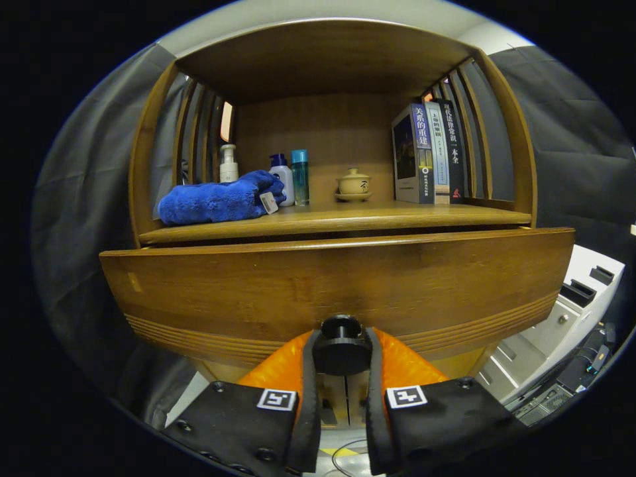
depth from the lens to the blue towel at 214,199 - 25 centimeters.
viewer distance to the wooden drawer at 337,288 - 15 centimeters.
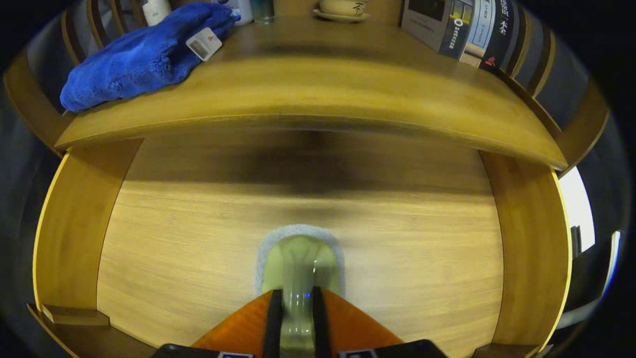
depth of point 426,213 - 22 centimeters.
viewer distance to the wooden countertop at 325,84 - 14 centimeters.
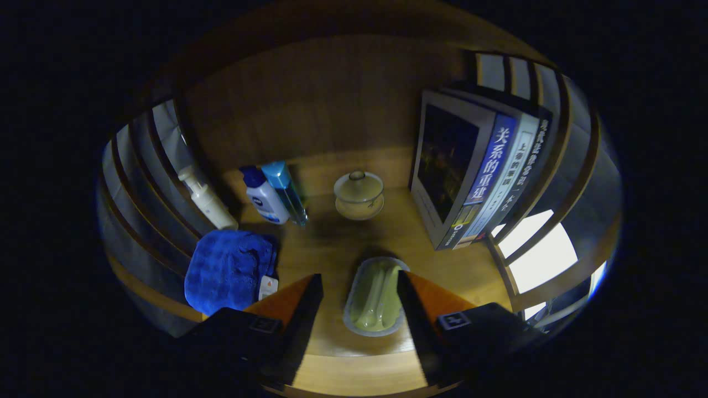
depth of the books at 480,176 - 15 centimeters.
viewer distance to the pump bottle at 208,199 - 25 centimeters.
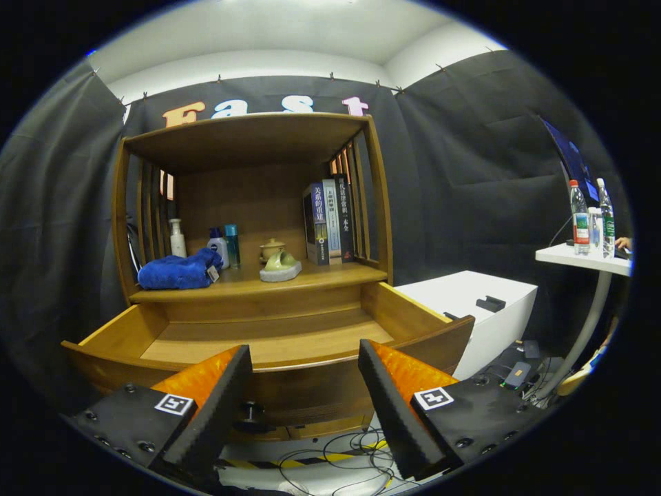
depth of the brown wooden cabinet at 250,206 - 71 centimeters.
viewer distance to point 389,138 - 126 centimeters.
